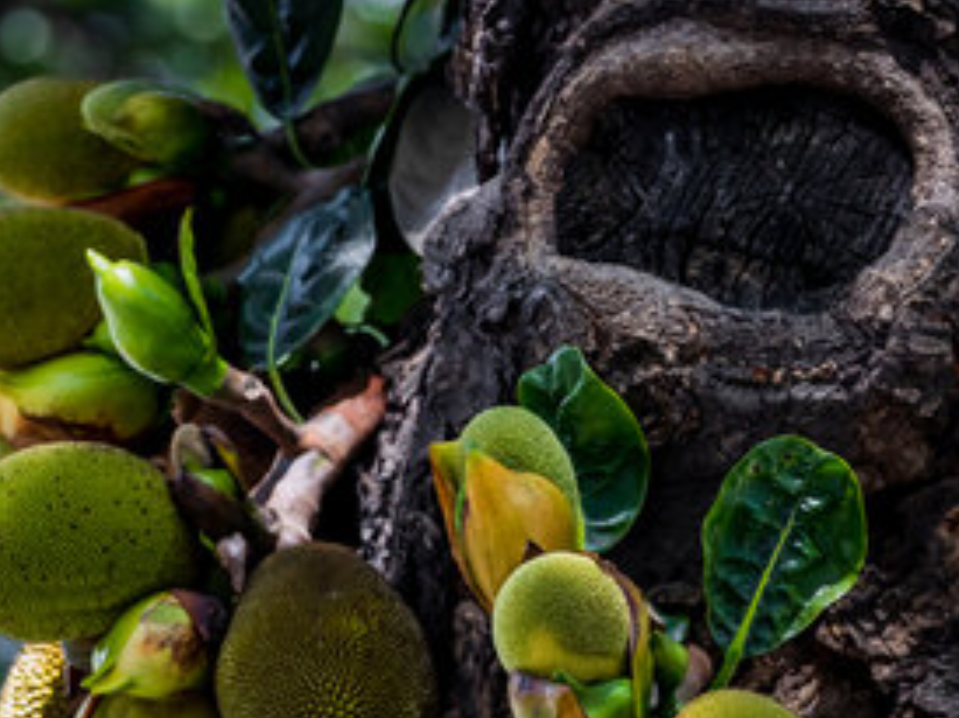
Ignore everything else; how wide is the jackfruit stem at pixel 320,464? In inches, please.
0.8 inches
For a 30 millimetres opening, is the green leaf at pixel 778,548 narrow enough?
No
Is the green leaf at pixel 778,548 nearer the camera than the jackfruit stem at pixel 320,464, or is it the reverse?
The green leaf
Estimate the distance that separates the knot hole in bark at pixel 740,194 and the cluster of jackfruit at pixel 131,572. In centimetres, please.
26.0 centimetres
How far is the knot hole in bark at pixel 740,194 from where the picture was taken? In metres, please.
1.043 metres
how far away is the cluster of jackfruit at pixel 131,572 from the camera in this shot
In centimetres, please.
107.8 centimetres
